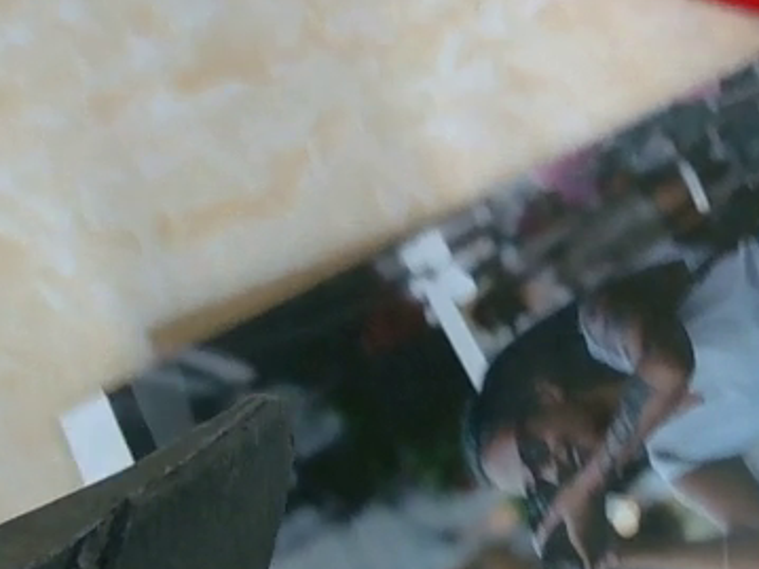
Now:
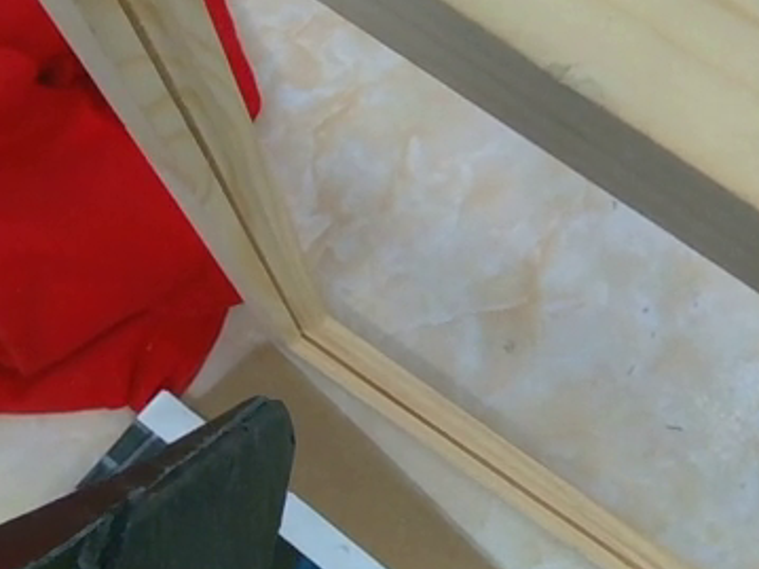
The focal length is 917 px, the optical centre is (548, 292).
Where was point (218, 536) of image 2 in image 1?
on the gripper
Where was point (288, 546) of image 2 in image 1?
out of view
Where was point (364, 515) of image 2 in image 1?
out of view
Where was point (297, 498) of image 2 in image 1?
out of view
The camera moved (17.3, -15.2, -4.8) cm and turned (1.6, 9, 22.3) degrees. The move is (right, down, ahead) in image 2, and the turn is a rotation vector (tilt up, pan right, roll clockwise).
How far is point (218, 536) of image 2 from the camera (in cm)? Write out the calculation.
In image 1: it moves with the camera, so can't triangulate
Depth ≈ 11.6 cm
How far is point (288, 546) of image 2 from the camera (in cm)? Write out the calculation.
In image 1: out of view, so can't triangulate
Depth ≈ 37.9 cm
